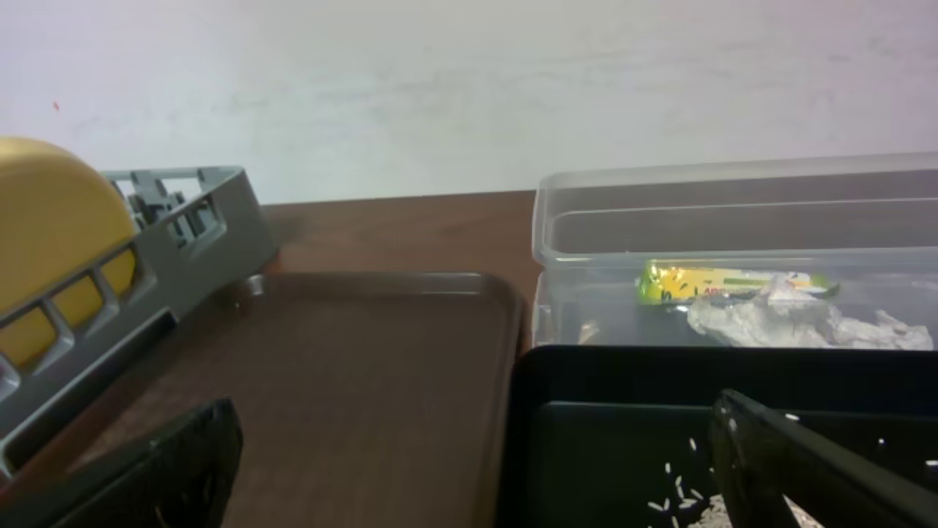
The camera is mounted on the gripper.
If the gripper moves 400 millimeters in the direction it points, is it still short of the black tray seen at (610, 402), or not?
Nope
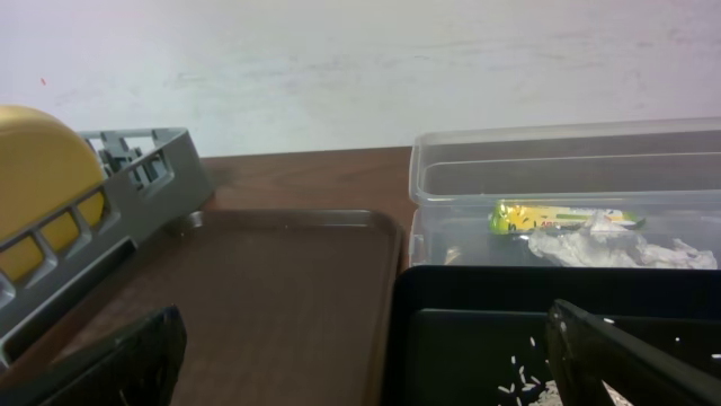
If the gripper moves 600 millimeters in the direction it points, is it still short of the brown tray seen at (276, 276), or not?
Nope
